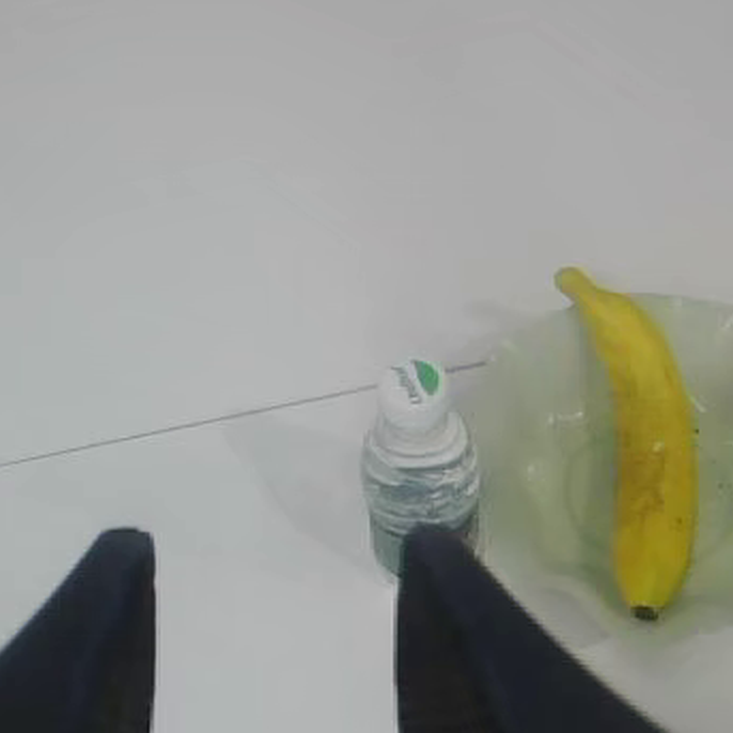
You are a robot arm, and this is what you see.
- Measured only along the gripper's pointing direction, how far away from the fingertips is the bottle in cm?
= 34.7
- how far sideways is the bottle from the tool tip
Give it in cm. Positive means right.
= 7.4
